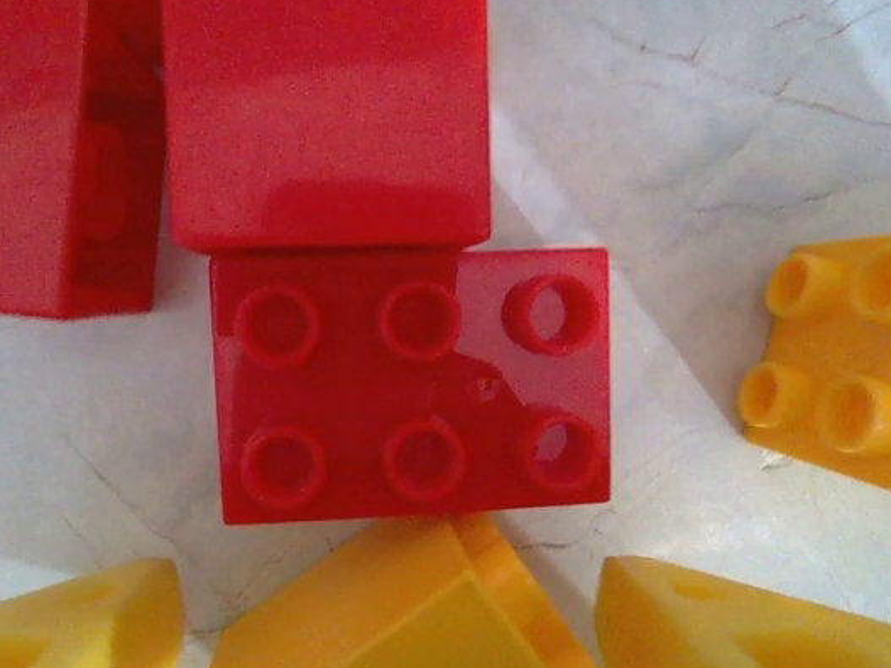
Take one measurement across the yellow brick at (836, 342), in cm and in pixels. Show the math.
Physical size ≈ 3.1 cm
Edges: (836, 242), (836, 469)
Size in the image = 469 - 242 = 227 px
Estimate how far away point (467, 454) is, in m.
0.078
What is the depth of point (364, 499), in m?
0.078
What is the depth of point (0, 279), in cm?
6.3
